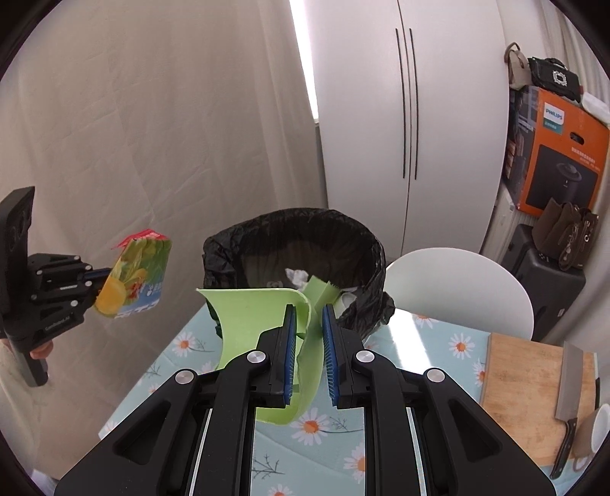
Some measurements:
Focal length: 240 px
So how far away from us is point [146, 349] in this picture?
Depth: 22.2 inches.

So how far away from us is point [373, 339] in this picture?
Depth: 15.0 inches.

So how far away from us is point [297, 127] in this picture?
Depth: 39.4 inches.

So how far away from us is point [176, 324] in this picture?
Depth: 26.2 inches.

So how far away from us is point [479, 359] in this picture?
Depth: 11.7 inches.

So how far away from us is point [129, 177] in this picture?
Depth: 17.4 inches.

